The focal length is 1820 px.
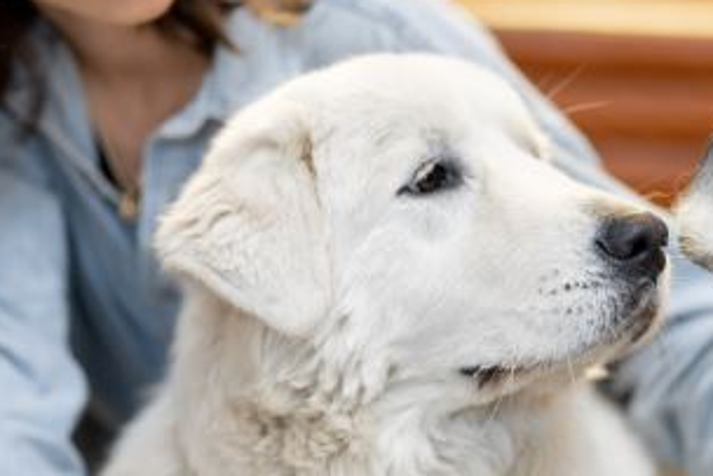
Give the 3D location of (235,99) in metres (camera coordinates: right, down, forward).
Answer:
(-0.16, -0.19, 2.51)

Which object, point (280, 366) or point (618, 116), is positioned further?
point (618, 116)

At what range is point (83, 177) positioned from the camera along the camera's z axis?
8.60ft

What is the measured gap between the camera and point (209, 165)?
2002mm

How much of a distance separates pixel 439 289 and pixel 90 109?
3.01 ft

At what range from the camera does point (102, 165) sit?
2.65m

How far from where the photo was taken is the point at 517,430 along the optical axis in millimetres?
2015

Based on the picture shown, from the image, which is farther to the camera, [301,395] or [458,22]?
[458,22]

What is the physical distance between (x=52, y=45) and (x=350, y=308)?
0.92 m

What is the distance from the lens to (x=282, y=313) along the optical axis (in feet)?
6.18

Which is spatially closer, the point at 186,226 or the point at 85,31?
the point at 186,226

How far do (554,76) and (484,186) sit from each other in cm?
234

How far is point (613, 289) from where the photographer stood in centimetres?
186

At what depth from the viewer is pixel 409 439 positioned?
6.46 ft

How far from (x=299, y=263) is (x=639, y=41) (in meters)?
2.47

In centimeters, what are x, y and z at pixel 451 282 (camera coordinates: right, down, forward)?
(10, 5, 191)

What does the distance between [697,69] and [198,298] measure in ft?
7.81

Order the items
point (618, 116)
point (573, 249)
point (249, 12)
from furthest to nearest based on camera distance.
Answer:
point (618, 116) > point (249, 12) > point (573, 249)

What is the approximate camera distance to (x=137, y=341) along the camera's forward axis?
281 centimetres

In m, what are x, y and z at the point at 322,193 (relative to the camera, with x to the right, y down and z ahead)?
(-0.04, -0.05, 1.96)

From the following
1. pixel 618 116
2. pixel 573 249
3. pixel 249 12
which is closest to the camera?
pixel 573 249

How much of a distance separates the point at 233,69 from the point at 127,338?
0.52 m

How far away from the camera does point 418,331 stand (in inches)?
75.6
